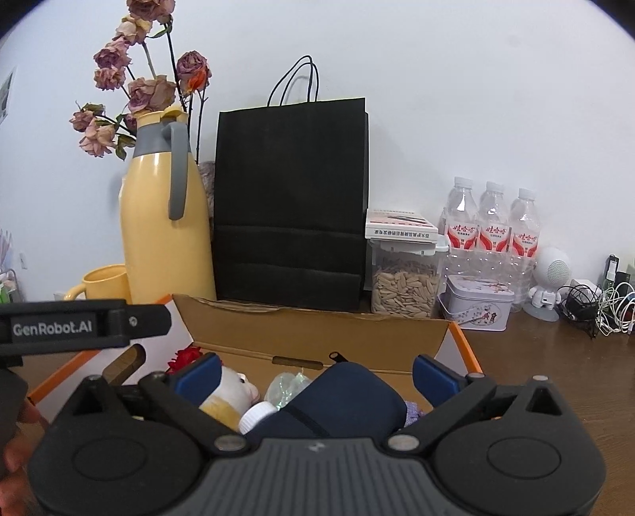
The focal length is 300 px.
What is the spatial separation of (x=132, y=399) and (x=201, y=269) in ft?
1.129

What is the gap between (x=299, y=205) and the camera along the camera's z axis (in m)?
0.429

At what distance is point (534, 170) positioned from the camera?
1.338 feet

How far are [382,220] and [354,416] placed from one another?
27.7 cm

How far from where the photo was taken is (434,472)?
1.82 inches

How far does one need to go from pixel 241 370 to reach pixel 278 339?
5.4cm

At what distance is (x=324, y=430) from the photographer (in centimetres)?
16.0

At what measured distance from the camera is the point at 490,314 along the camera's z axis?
0.388 meters

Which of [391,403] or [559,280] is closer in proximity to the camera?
[391,403]

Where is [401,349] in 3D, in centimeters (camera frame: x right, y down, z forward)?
(8.7, 6.6, 29.5)

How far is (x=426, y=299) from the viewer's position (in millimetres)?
407

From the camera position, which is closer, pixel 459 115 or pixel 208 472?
pixel 208 472

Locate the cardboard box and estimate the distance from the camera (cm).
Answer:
[317,329], 30.4 cm

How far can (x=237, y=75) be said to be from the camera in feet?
1.545

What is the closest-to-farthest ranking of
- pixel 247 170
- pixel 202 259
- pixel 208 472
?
pixel 208 472, pixel 202 259, pixel 247 170

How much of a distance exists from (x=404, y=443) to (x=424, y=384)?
64 mm

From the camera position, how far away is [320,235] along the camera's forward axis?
432mm

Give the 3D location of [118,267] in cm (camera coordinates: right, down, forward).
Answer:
(-35.1, -3.4, 43.2)
